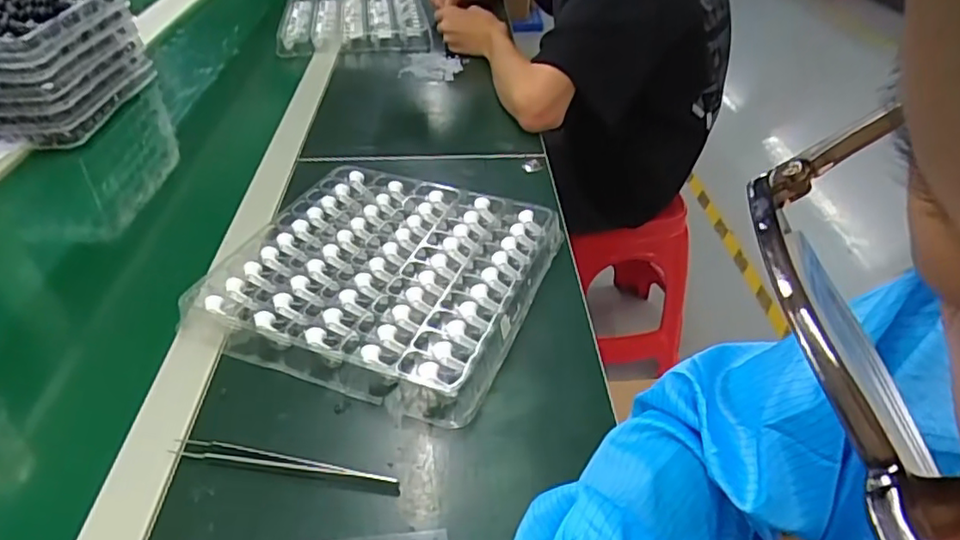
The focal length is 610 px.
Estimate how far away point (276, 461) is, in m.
0.400
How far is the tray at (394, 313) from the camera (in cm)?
54.7
